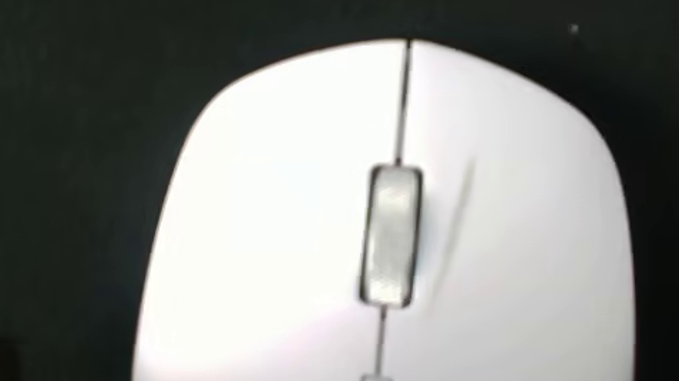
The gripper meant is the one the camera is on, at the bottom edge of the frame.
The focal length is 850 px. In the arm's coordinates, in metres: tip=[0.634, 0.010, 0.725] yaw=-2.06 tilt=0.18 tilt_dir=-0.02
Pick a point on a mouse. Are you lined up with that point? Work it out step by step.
Mouse: at (432, 267)
Spot straight below the gripper: (348, 364)
Gap right in the picture ≈ 0.011 m
Gap up in the picture ≈ 0.016 m
Picture right, in the arm's axes = (cos(yaw), sin(yaw)) = (cos(-2.06), sin(-2.06)) = (-0.470, -0.883)
Picture up, in the arm's axes = (-sin(yaw), cos(yaw)) = (0.883, -0.470)
Move = gap right · picture right + gap up · picture up = 0.011 · (-0.470, -0.883) + 0.016 · (0.883, -0.470) = (0.009, -0.017) m
New position = tip + move = (0.634, 0.010) + (0.009, -0.017) = (0.643, -0.007) m
Distance to move = √(0.009² + (-0.017)²) = 0.019 m
Lined up (within 0.02 m)? 0.019 < 0.02, so yes
